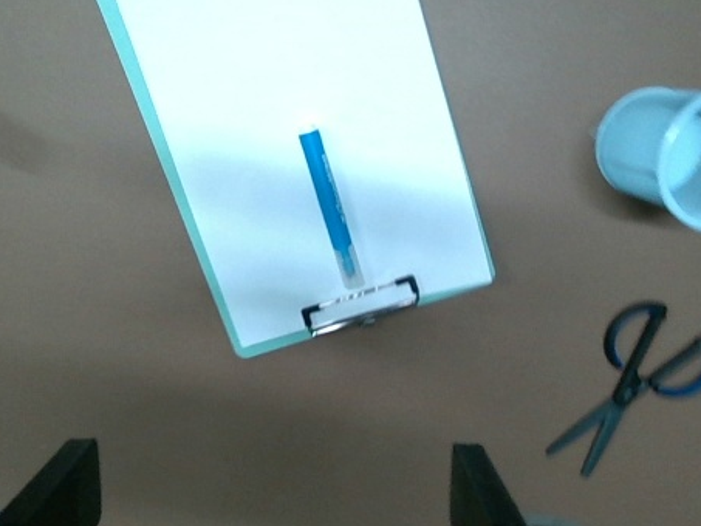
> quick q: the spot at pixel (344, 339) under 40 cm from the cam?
No.
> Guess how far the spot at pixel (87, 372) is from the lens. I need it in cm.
50.2 cm.
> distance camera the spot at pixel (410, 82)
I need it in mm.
444 mm.
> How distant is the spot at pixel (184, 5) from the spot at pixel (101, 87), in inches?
3.5 in.
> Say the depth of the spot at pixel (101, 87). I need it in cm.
44.1 cm.
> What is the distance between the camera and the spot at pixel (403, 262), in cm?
47.9 cm.
